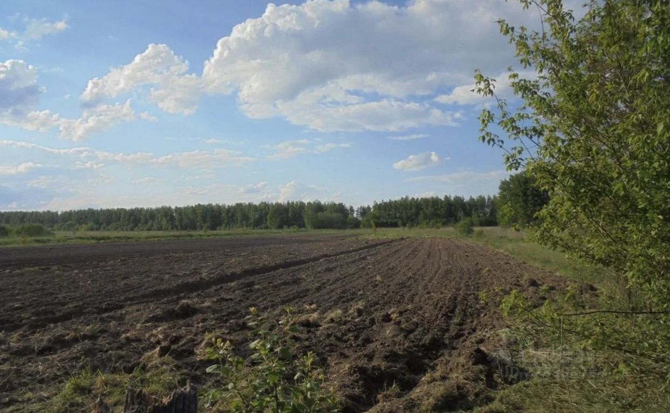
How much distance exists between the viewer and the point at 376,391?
20.8ft

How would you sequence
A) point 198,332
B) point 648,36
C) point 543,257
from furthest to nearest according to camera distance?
point 543,257 > point 198,332 > point 648,36

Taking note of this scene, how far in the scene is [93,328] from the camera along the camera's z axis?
30.5 ft

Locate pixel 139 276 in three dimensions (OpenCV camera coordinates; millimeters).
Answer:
(-7878, 2844, 18391)

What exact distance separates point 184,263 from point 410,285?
13536mm

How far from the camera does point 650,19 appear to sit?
11.4 feet

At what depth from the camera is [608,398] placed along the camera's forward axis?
5254mm

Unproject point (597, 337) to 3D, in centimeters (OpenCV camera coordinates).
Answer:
(259, 129, 449)

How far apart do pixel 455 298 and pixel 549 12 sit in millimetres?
9673

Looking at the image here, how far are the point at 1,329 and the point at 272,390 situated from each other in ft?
25.0

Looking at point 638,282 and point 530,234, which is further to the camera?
point 530,234

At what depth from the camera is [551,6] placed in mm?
5125

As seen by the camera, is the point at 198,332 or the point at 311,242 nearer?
the point at 198,332

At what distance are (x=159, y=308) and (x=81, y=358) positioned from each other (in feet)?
13.3

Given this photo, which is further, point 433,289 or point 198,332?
point 433,289

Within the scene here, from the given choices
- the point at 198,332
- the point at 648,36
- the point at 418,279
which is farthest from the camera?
the point at 418,279

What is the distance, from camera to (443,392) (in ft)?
19.1

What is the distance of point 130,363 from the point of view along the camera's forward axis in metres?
7.11

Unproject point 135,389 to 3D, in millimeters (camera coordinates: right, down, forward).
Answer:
(-1220, 1118, 2779)

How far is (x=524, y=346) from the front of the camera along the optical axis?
767 centimetres

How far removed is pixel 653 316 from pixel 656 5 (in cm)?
300

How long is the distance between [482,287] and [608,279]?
6.55 metres

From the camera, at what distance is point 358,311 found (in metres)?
11.2
